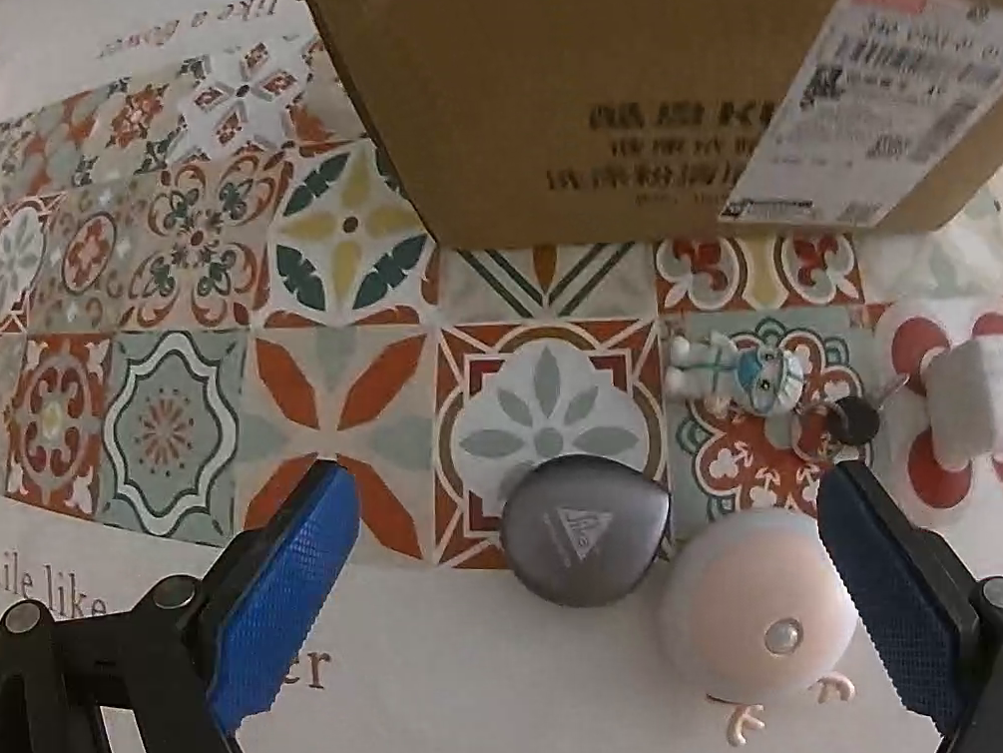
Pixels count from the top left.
Query: Find the true width of the grey teardrop-shaped case at (581, 523). (Unit: centimeters) No need to be exact.
Result: 5 centimetres
Query: How far does the camera sit from the grey teardrop-shaped case at (581, 523)? (Unit: centimeters) No need to be exact.
Result: 19 centimetres
